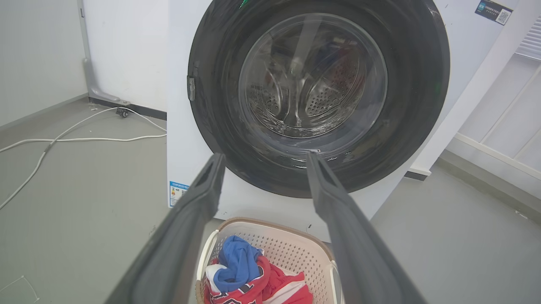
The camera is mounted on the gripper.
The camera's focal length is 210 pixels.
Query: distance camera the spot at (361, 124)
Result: 475 mm
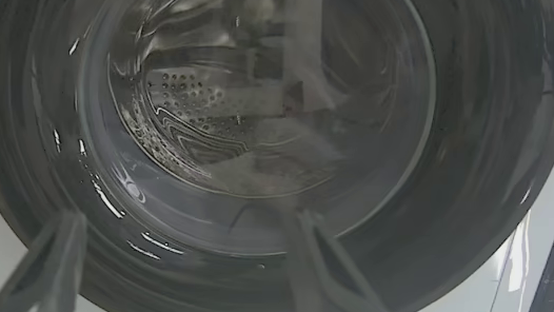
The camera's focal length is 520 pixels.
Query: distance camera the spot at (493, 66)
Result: 418 mm
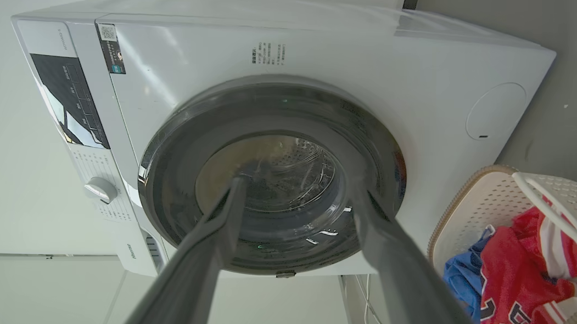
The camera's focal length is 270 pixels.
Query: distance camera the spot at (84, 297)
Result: 1308 mm
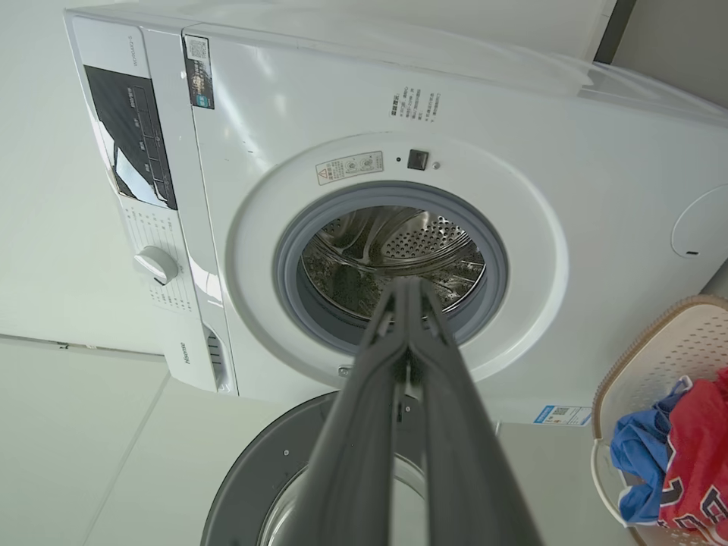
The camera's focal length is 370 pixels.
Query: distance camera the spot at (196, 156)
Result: 432 mm
